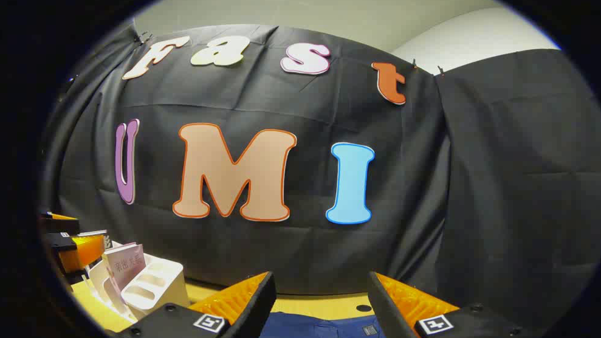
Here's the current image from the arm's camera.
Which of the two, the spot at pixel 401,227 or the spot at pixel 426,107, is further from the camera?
spot at pixel 426,107
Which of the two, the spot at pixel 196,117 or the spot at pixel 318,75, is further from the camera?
spot at pixel 318,75
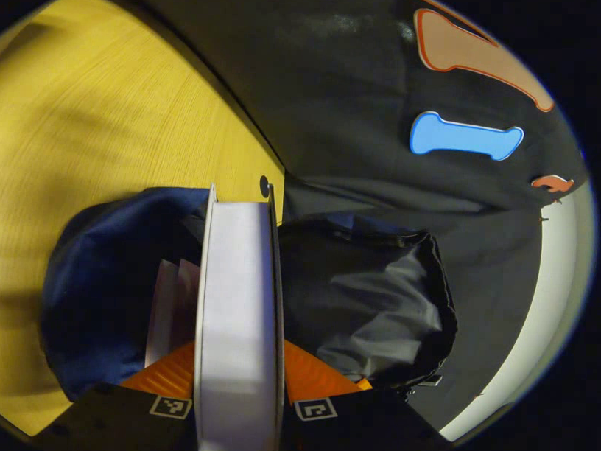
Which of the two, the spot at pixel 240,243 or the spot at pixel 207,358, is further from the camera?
spot at pixel 240,243
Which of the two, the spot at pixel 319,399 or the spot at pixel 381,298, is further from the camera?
spot at pixel 381,298
